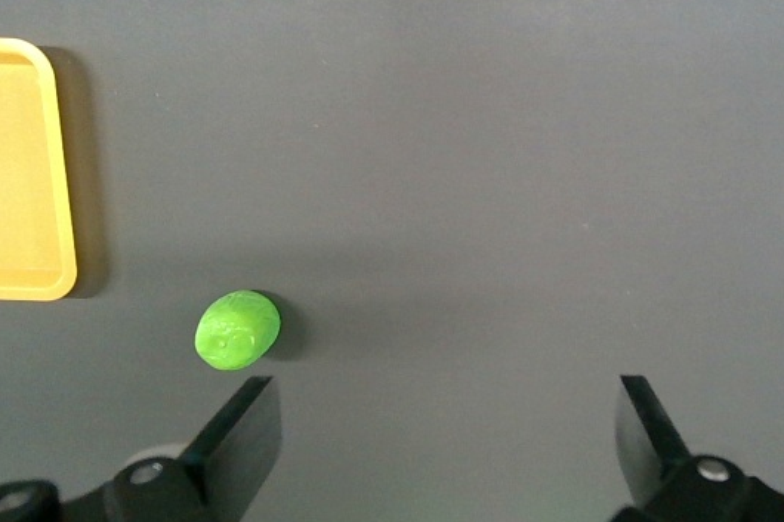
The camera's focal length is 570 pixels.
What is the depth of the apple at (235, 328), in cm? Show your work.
Real size ≈ 7.3 cm
Endpoints: (211, 304), (262, 355)
Apparent size = √((262 - 211)² + (355 - 304)²) = 72 px
Depth = focal length · real size / apparent size = 570 · 7.3 / 72 = 57.8 cm
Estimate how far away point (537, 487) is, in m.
0.649
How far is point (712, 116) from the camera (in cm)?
56.6
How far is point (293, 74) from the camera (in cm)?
56.9
